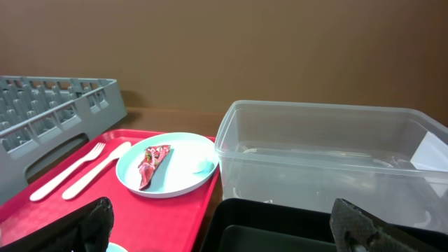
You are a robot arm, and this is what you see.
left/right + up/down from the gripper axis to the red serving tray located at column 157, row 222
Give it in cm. left by 9.0 and down by 18.2
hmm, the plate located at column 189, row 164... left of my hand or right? left
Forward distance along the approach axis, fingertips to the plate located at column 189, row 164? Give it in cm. 27.6
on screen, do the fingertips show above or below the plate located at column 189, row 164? below
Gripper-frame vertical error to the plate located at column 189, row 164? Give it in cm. down by 16.7
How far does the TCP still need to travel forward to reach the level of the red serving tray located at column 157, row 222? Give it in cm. 15.6
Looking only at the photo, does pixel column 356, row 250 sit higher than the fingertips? no
